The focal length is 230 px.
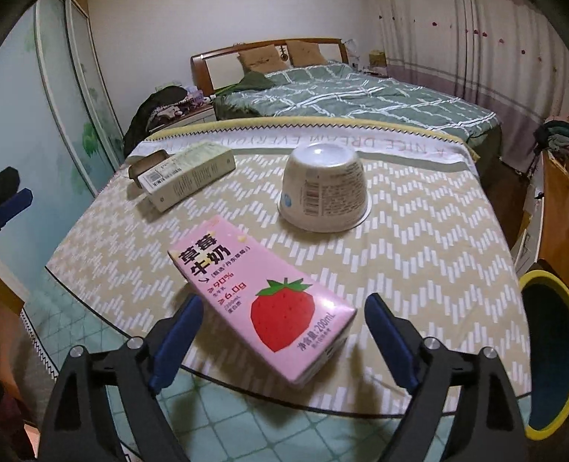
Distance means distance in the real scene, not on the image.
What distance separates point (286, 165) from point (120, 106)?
2417 mm

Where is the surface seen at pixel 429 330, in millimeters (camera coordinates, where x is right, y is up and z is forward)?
(99, -67, 121)

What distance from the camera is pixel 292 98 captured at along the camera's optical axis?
121.7 centimetres

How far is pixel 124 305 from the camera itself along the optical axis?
160 millimetres

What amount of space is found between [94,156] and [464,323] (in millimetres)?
1646

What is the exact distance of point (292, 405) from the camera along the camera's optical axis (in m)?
0.10

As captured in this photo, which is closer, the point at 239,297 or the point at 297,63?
the point at 239,297

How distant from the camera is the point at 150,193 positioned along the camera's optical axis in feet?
0.73

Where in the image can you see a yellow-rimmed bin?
(539, 277)

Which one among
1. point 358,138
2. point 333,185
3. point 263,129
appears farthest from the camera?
point 263,129

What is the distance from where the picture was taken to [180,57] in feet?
5.20

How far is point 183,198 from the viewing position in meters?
0.26

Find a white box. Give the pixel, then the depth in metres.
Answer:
(189, 175), 0.249 metres

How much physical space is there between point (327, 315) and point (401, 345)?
4.0 centimetres

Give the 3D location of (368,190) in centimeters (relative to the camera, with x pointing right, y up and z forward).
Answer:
(8.9, 4.3, 22.9)

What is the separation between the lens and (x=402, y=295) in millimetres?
144

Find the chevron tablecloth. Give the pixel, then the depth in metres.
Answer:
[416,253], 0.168 metres

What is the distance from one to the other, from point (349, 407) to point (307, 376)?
4.0 cm

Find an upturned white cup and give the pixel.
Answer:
(325,190)

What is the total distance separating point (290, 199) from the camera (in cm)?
20.0

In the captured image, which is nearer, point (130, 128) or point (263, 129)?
point (263, 129)

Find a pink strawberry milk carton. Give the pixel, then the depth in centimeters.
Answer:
(263, 301), 11.1 centimeters

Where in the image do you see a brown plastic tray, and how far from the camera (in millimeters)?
(148,162), 317 millimeters
